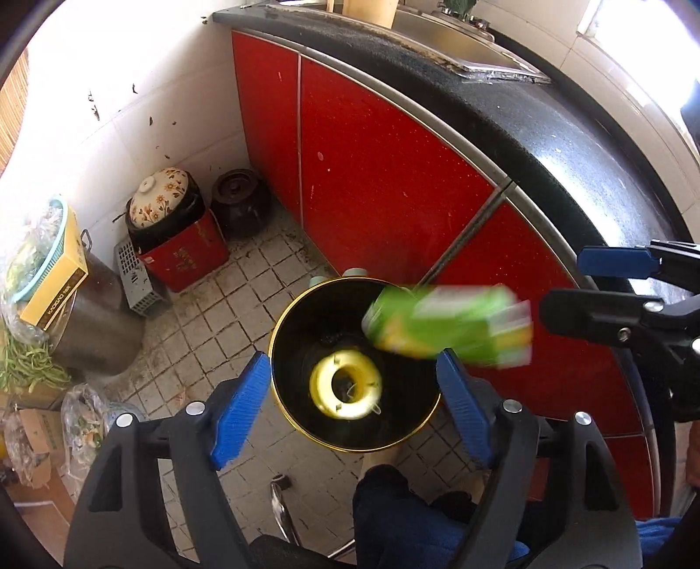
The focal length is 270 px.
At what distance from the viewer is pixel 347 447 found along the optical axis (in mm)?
297

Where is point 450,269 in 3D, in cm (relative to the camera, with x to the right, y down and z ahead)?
(14.6, -2.1, 37.5)

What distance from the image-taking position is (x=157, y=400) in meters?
0.674

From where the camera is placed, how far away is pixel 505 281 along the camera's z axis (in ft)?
0.965

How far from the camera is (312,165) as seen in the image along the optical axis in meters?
0.539

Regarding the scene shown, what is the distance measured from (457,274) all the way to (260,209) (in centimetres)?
71.2

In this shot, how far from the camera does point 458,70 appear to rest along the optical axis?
0.197 metres

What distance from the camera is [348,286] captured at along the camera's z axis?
1.307ft

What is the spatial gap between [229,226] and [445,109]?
820 millimetres

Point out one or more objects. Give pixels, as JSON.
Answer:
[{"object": "blurred yellow tape ring", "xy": [346, 384]}, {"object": "blurred green carton", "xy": [446, 326]}]

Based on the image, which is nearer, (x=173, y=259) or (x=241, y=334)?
(x=173, y=259)

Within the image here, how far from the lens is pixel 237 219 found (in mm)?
821

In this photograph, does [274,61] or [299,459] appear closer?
[274,61]

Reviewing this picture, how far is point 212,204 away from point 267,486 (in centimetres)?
92.6

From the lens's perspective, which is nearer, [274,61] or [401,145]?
[401,145]

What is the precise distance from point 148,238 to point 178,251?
0.352ft

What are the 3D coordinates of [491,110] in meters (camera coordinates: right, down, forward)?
(0.119, -0.148, 0.170)

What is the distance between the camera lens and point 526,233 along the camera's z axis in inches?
9.00
